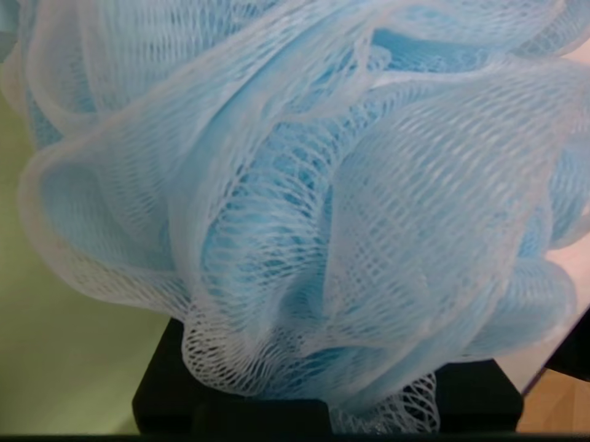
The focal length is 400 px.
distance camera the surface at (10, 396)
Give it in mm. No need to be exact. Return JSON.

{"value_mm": 163}

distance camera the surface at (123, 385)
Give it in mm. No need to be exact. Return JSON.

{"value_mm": 181}

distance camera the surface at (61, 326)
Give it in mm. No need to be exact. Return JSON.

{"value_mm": 171}

